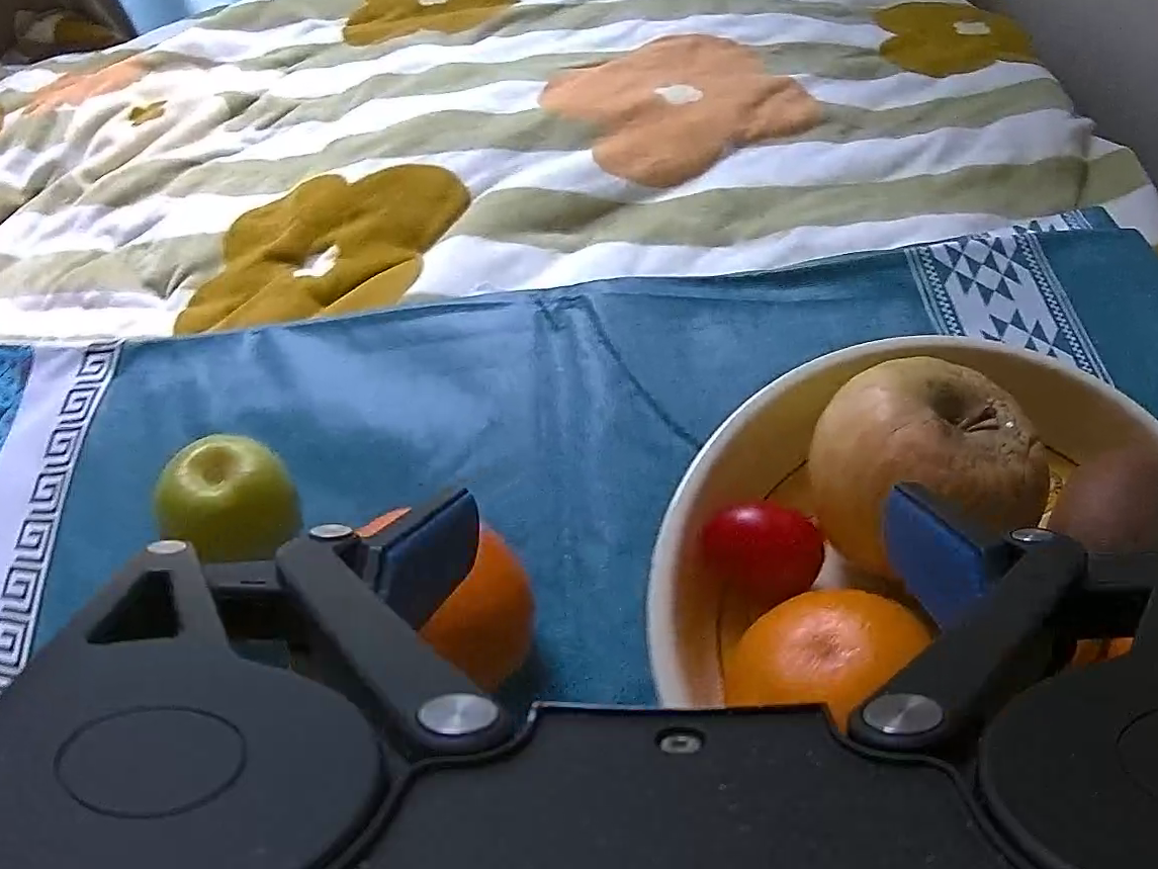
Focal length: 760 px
What horizontal direction, left or right, takes the pale bowl located at [670, 567] to the green apple located at [225, 496] in this picture?
a: right
b: left
-> b
To get the pale bowl located at [670, 567] to the large brownish apple located at [927, 435], which way does it have to go in the frame: down or up?
a: up
b: down
-> a
Is the small red fruit located at [761, 541] too wide to fit in a gripper that opens to 0.6in?
a: Yes
b: No
-> a
In camera terms, the target is the brown kiwi-like fruit located at [1125, 496]: what left/right, up/down and forward/back move should the large brownish apple located at [927, 435] make to get there?
a: left: 3.0in, up: 1.0in, forward: 0.6in
b: right: 3.0in, up: 1.0in, forward: 0.6in
c: right: 3.0in, down: 1.0in, forward: 0.6in
d: left: 3.0in, down: 1.0in, forward: 0.6in
-> c
Would carrying the blue patterned cloth located at [513, 395] to the large brownish apple located at [927, 435] move it farther from the camera or closer to the camera?
a: farther
b: closer
-> b
